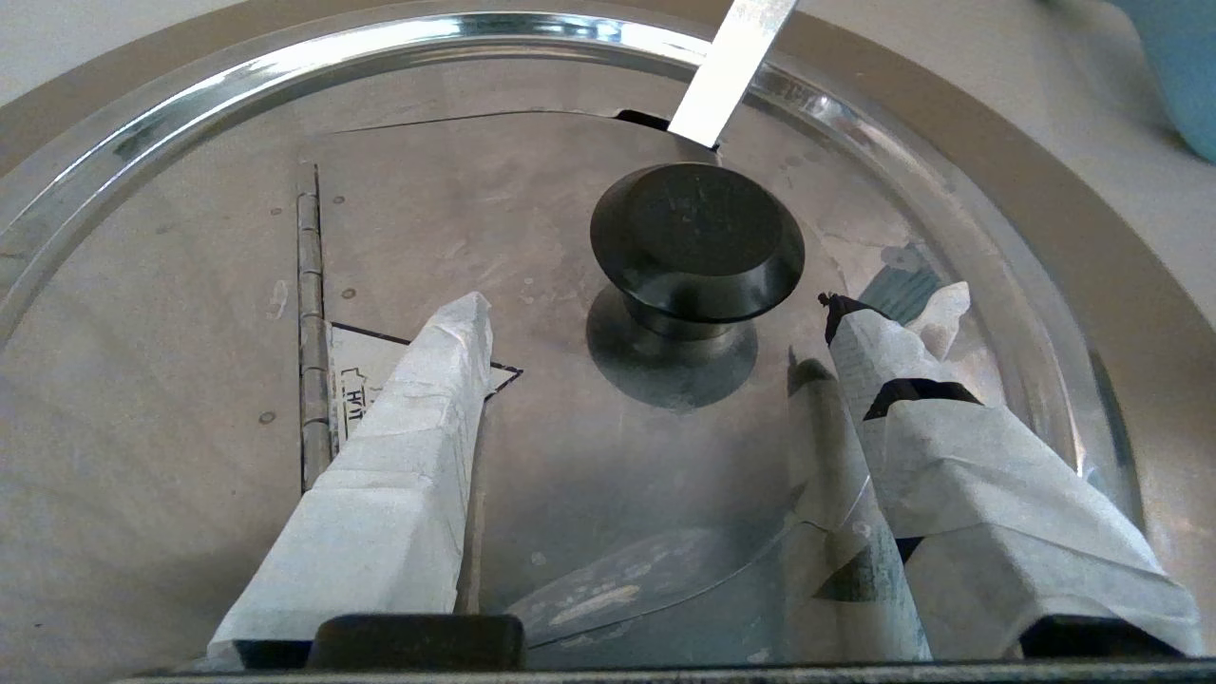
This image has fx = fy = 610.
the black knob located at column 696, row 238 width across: 4.0 centimetres.
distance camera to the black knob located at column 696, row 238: 11.9 centimetres.
